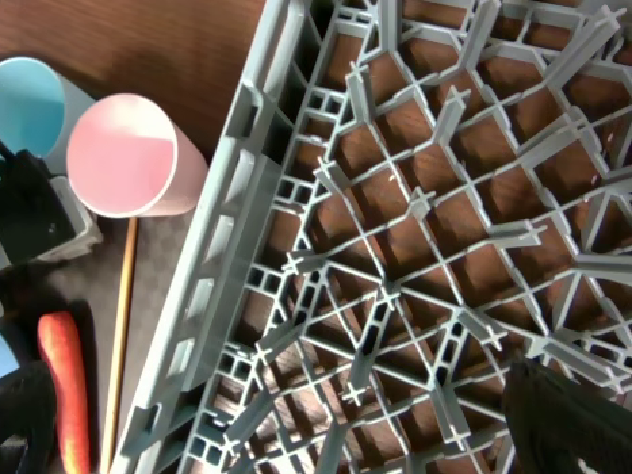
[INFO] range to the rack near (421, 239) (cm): 30.7
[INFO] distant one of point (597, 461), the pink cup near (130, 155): pink cup near (130, 155)
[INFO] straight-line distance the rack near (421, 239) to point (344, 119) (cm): 9.9
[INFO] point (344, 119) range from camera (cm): 31.3
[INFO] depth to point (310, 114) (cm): 31.6
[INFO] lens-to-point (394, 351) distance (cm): 30.6
